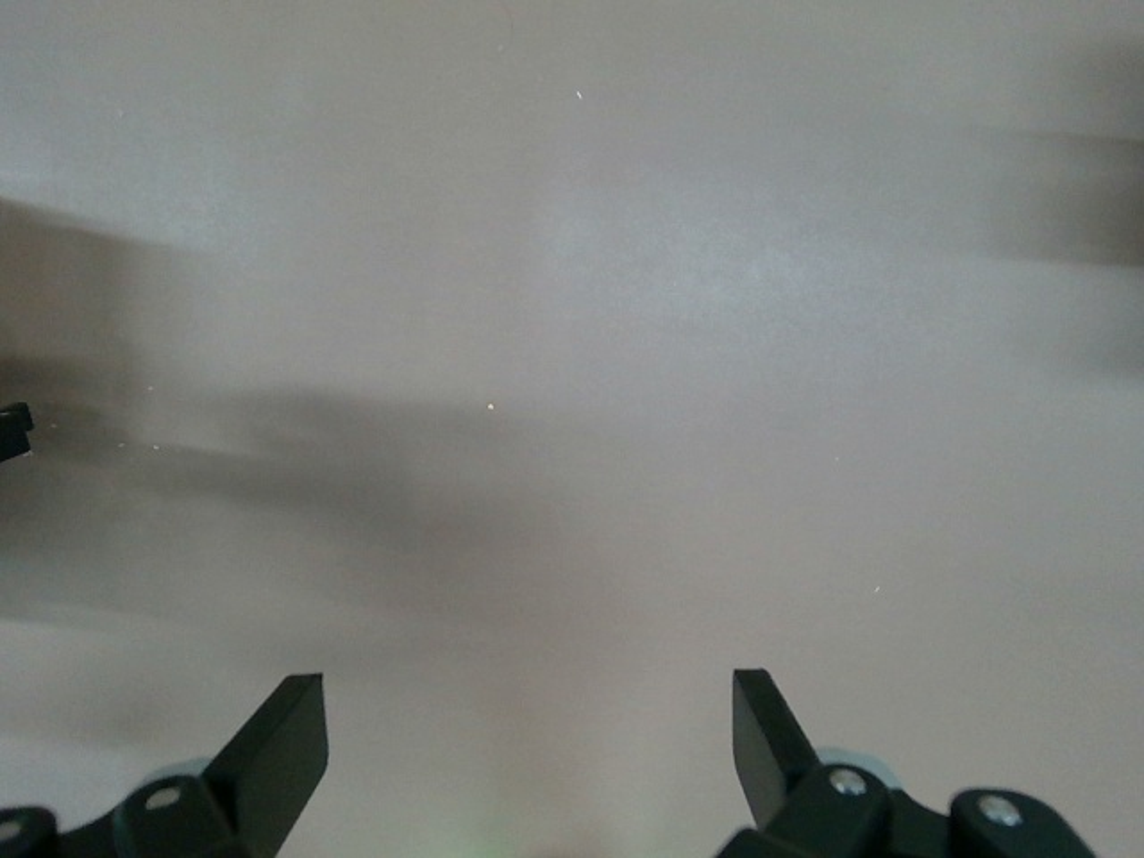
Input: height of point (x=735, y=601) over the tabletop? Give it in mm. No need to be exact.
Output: Around 0 millimetres
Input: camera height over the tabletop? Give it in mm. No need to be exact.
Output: Around 611 millimetres
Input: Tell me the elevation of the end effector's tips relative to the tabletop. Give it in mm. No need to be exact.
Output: Around 460 millimetres
